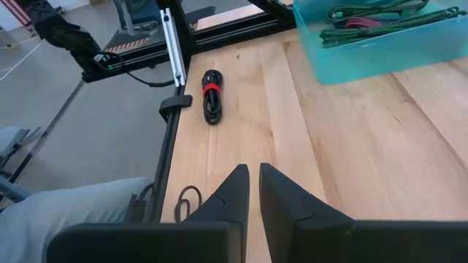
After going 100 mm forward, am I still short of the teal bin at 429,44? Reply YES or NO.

YES.

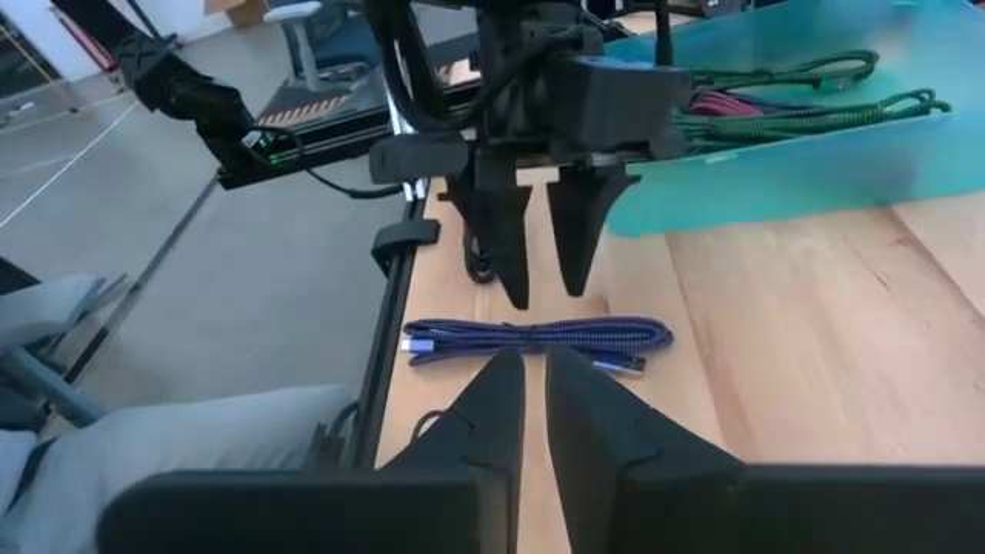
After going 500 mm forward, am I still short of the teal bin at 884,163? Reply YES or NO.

NO.

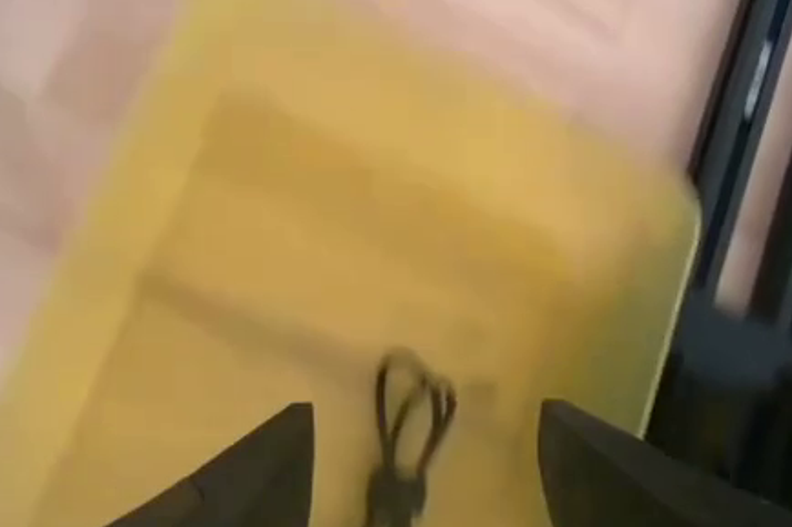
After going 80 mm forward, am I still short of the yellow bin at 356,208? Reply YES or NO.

YES.

